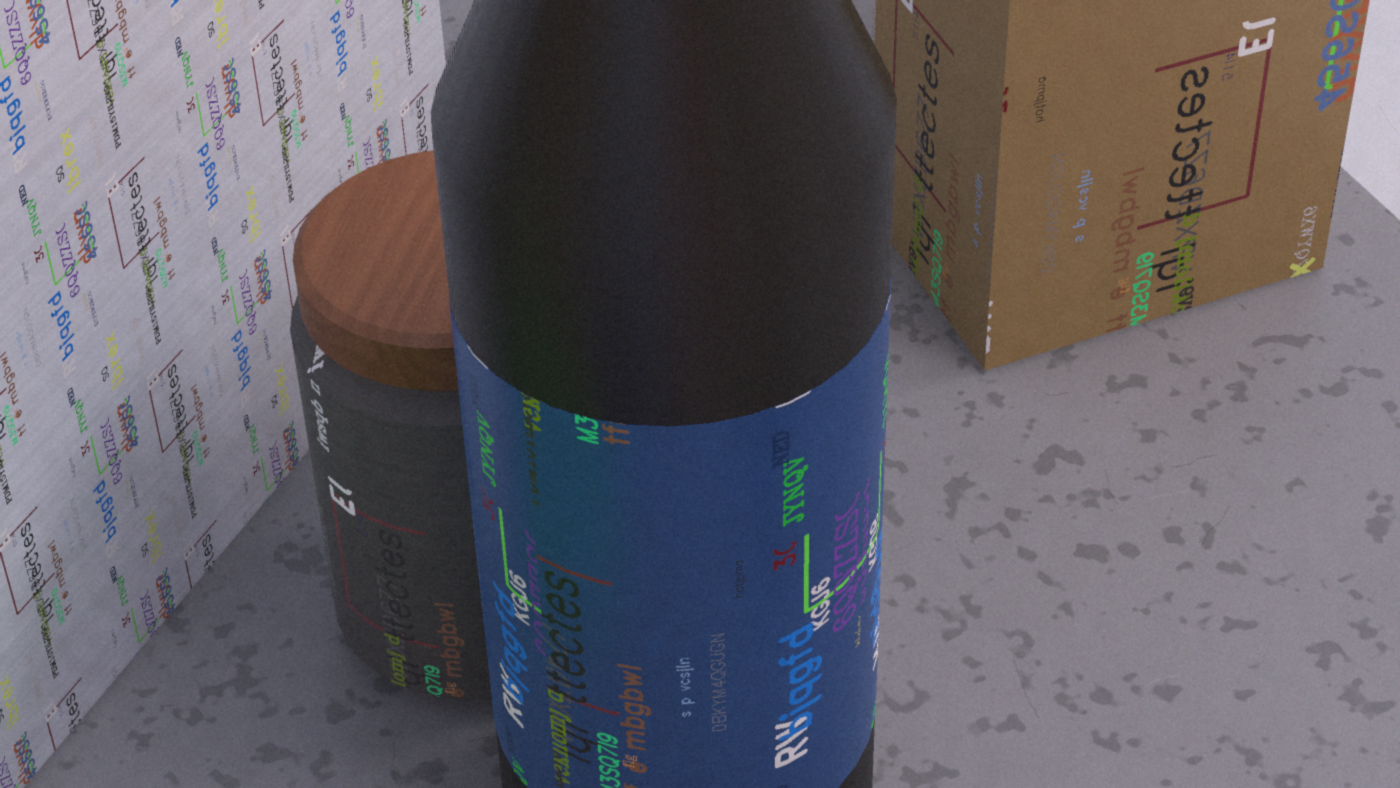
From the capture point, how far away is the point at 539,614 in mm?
492

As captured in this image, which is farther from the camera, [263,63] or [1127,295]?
[1127,295]

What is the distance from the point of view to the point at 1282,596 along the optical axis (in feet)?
2.039

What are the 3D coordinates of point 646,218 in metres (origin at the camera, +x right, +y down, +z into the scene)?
(-0.008, -0.027, 0.422)

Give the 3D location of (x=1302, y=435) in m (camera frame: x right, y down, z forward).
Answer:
(0.143, 0.010, 0.659)

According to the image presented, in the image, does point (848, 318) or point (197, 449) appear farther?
point (197, 449)

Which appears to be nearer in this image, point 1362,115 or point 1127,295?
point 1127,295

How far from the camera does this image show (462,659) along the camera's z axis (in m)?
0.587

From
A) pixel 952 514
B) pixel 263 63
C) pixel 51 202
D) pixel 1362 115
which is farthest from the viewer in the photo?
pixel 1362 115

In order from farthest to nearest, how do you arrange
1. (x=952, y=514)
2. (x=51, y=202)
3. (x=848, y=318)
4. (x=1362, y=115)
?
(x=1362, y=115)
(x=952, y=514)
(x=51, y=202)
(x=848, y=318)

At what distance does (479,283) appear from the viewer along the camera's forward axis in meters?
0.447

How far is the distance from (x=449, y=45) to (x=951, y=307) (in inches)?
7.12

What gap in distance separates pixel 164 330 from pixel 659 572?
6.35 inches

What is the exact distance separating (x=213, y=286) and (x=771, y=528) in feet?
0.589

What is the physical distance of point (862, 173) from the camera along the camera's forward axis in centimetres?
43.6

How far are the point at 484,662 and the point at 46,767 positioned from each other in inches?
3.81

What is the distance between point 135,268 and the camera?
56.8cm

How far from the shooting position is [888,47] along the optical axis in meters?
0.677

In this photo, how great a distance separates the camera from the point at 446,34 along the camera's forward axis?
0.785m

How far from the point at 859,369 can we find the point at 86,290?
0.175 m

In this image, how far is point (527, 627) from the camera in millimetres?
498

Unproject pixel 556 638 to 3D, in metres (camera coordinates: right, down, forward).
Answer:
(-0.026, 0.043, 0.493)

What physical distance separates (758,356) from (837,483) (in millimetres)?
42
